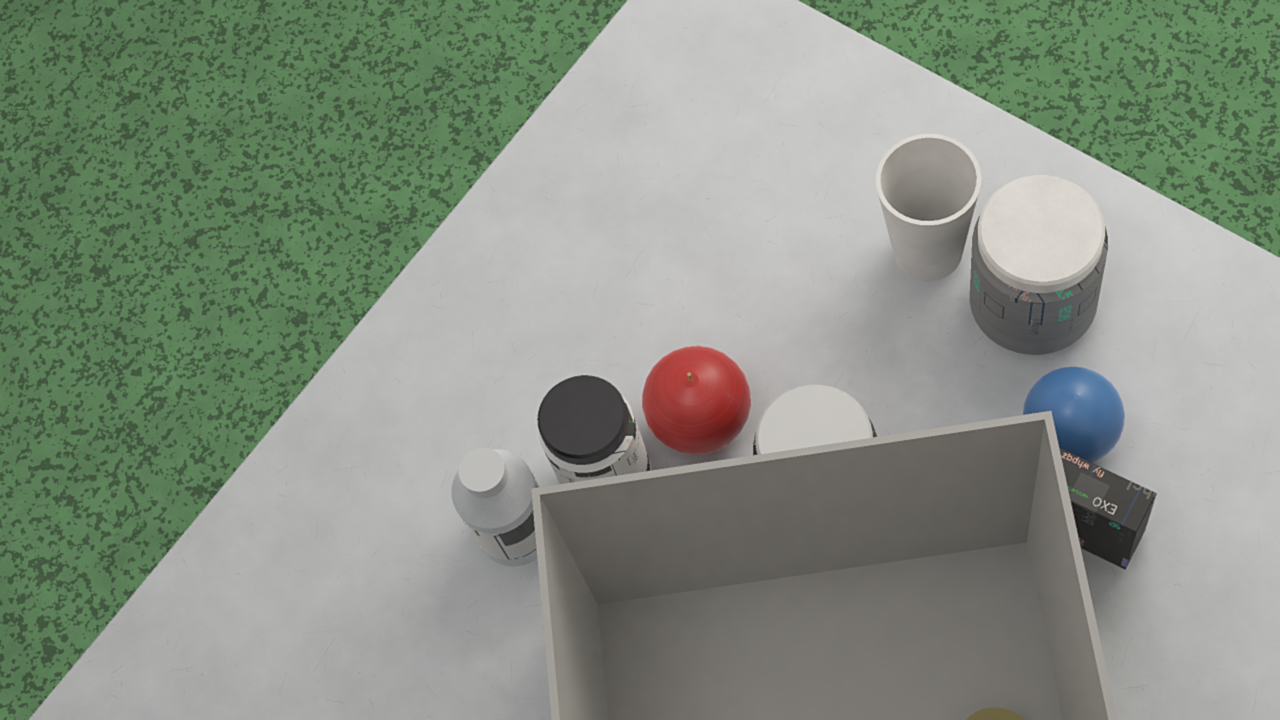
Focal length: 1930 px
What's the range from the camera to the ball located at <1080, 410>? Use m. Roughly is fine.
1.3 meters
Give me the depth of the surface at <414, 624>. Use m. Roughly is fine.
1.3 meters
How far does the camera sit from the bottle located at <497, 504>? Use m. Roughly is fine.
1.3 meters
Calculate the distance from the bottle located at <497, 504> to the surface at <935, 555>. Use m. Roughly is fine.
0.3 meters
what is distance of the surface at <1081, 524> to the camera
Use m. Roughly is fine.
1.2 meters
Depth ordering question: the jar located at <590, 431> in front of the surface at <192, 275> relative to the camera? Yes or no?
yes
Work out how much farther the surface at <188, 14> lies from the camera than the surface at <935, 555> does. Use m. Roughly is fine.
1.0 meters
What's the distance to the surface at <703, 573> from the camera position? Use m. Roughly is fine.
1.3 meters
